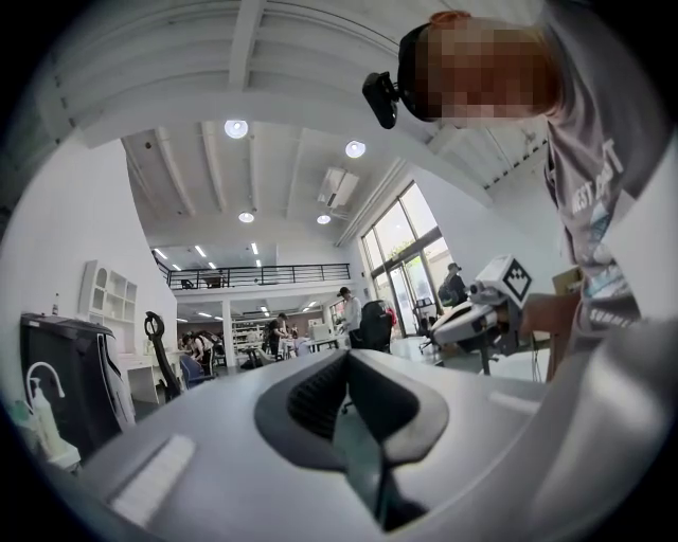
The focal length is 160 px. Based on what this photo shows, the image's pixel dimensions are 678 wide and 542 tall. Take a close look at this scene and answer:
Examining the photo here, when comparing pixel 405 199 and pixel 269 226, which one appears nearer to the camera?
pixel 405 199

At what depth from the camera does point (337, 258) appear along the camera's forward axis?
25.358 feet

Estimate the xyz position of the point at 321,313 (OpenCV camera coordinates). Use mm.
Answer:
(-1116, 2201, 7986)

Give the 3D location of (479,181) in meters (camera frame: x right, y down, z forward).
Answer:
(2.392, -1.579, 2.099)

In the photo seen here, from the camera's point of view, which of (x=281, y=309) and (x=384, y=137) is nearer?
(x=384, y=137)

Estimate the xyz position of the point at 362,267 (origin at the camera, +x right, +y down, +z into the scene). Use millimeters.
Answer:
(809, -152, 6616)

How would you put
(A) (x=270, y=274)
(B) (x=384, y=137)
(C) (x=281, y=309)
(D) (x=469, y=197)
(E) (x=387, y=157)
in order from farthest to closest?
(C) (x=281, y=309) → (A) (x=270, y=274) → (E) (x=387, y=157) → (D) (x=469, y=197) → (B) (x=384, y=137)

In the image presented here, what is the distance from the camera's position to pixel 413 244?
14.878ft

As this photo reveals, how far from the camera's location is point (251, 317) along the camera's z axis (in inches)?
274.43

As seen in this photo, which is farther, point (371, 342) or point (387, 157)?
point (387, 157)

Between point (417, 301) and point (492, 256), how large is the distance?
1752 millimetres

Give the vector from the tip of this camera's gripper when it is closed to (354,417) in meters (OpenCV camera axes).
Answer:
(0.101, 1.418, 1.161)

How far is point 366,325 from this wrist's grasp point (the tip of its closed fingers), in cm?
140.0

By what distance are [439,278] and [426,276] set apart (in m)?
0.421

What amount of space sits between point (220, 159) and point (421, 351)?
7.921m

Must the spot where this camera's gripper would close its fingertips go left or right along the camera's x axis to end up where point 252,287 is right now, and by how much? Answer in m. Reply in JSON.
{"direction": "left", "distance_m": 3.302}

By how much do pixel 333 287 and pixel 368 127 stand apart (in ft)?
19.599

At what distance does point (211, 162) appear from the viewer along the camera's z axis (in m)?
3.603

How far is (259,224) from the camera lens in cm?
653.6

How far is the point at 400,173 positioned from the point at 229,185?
6.079 metres

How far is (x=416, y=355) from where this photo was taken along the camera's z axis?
9.912 ft

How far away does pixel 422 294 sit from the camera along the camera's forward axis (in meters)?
4.433

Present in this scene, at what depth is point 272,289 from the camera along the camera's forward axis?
568.6 centimetres

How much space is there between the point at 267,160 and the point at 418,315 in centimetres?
627.5

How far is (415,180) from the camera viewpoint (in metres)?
3.845

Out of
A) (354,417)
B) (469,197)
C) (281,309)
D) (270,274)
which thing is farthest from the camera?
(281,309)

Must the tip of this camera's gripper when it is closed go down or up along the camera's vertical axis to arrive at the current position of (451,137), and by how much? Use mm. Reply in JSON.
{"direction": "up", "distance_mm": 1447}
